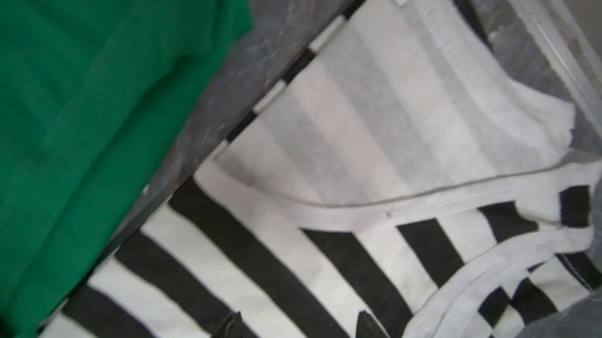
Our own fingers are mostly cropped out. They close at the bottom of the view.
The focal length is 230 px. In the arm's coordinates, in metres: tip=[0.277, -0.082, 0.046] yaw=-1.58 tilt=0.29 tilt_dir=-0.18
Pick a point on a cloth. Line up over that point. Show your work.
Cloth: at (103, 62)
Spot straight below the gripper: (303, 275)
Offset right in the picture ≈ -0.088 m
Offset up in the picture ≈ 0.100 m
Picture right, in the arm's axes = (cos(yaw), sin(yaw)) = (cos(-1.58), sin(-1.58)) = (-0.009, -1.000)
Picture up, in the arm's axes = (-sin(yaw), cos(yaw)) = (1.000, -0.009)
Move = offset right × picture right + offset up × picture up = -0.088 × (-0.009, -1.000) + 0.100 × (1.000, -0.009) = (0.101, 0.087) m
New position = tip + move = (0.277, -0.082) + (0.101, 0.087) = (0.378, 0.005) m
Distance to move = √(0.101² + 0.087²) = 0.133 m
Lined up before moving (within 0.02 m)? 0.133 ≥ 0.02, so no
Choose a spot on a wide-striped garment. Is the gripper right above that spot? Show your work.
Wide-striped garment: at (393, 194)
Spot straight below the gripper: (303, 275)
Offset right in the picture ≈ 0.049 m
Offset up in the picture ≈ 0.043 m
Picture right, in the arm's axes = (cos(yaw), sin(yaw)) = (cos(-1.58), sin(-1.58)) = (-0.009, -1.000)
Picture up, in the arm's axes = (-sin(yaw), cos(yaw)) = (1.000, -0.009)
Move = offset right × picture right + offset up × picture up = 0.049 × (-0.009, -1.000) + 0.043 × (1.000, -0.009) = (0.043, -0.049) m
New position = tip + move = (0.277, -0.082) + (0.043, -0.049) = (0.320, -0.131) m
Distance to move = √(0.043² + (-0.049)²) = 0.065 m
Lined up (within 0.02 m)? 0.065 ≥ 0.02, so no
